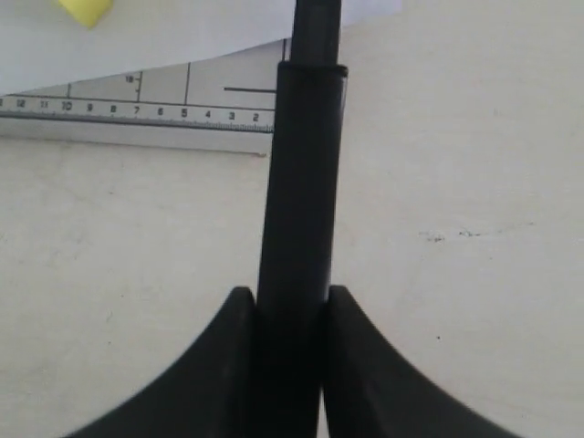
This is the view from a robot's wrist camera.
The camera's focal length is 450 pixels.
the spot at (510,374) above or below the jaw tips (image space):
below
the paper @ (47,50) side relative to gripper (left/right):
left
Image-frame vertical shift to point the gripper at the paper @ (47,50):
up
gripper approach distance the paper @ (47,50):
4 in
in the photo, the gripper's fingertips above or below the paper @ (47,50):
below
